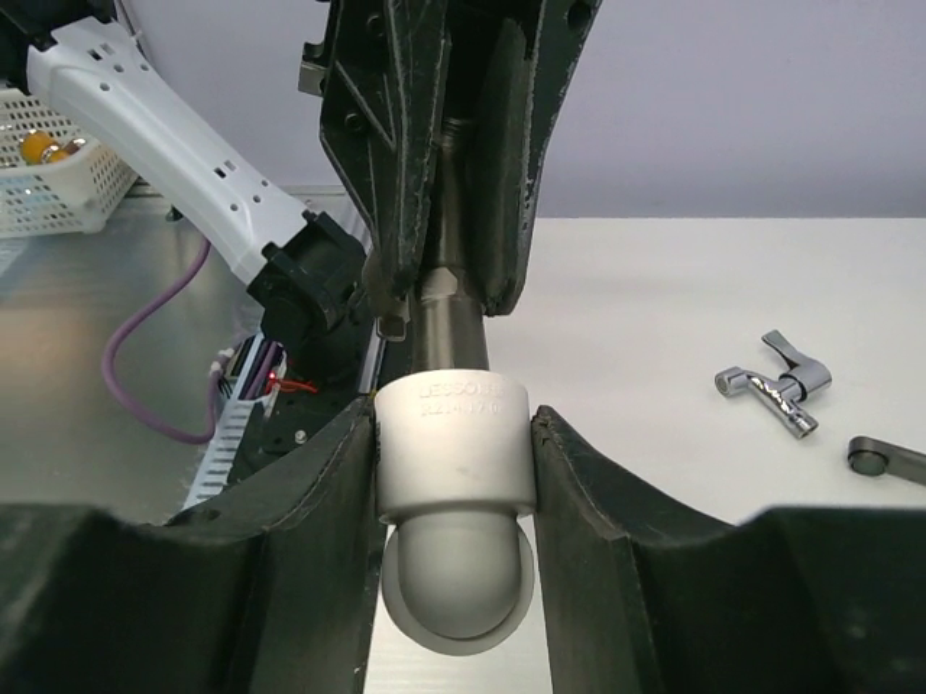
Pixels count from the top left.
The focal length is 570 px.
Query: The white elbow fitting @ (455, 476): how wide?
(a) 0.03 m (b) 0.05 m
Result: (a) 0.03 m
Query: What distance separates the white elbow fitting @ (455, 476) from the shiny silver faucet @ (805, 376)?
(a) 0.98 m (b) 0.46 m
Result: (b) 0.46 m
Query: Whats the length of the white elbow fitting @ (455, 476)
(a) 0.10 m (b) 0.06 m
Result: (b) 0.06 m
